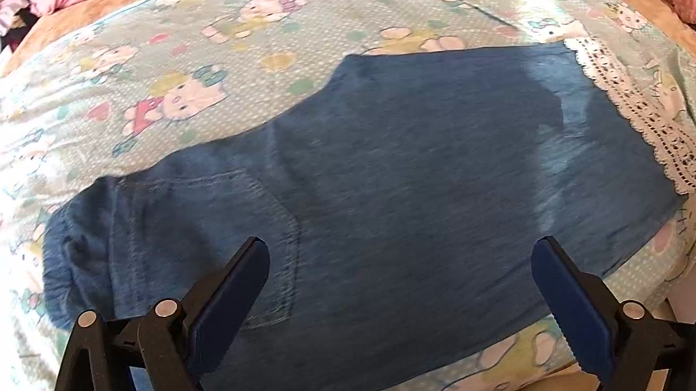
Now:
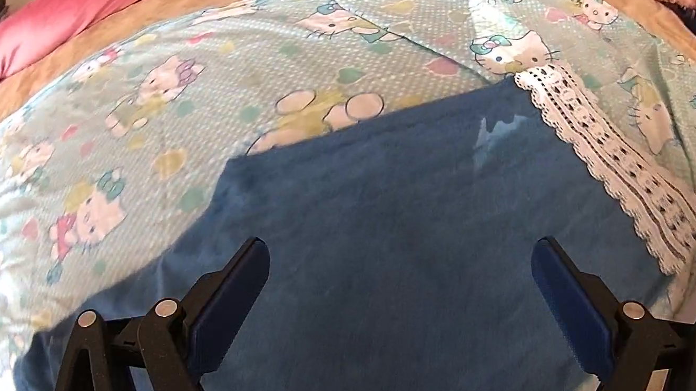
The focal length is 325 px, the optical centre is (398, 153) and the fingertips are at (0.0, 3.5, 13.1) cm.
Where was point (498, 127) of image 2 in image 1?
[552, 71]
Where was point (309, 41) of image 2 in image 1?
out of view
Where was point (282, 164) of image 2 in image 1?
[391, 65]
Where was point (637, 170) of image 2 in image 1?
[656, 117]
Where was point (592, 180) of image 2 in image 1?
[619, 116]
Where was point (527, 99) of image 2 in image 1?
[573, 57]
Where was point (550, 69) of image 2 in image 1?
[591, 40]
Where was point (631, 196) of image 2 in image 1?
[651, 132]
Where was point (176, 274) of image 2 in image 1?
[289, 130]
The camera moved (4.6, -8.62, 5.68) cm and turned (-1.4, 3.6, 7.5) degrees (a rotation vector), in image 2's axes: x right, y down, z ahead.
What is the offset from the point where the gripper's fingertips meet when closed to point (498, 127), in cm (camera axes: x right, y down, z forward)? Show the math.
Match in image 1: (552, 71)
Lens distortion: too large to triangulate
Estimated depth ~ 23.3 cm
Right of the camera ~ 7.4 cm
Down from the camera ~ -2.0 cm
Offset = (right, down, depth) - fingertips = (7.4, -2.0, 23.3) - (0.0, 3.5, 13.1) = (7.4, -5.5, 10.2) cm
If I closed now, would that point be between the fingertips? no
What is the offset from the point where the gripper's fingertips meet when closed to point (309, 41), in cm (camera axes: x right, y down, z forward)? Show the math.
Match in image 1: out of view, so can't triangulate
Estimated depth ~ 31.5 cm
Right of the camera ~ -9.3 cm
Down from the camera ~ -11.6 cm
Offset = (right, down, depth) - fingertips = (-9.3, -11.6, 31.5) - (0.0, 3.5, 13.1) = (-9.3, -15.1, 18.4) cm
If I closed now, would that point be between the fingertips? no
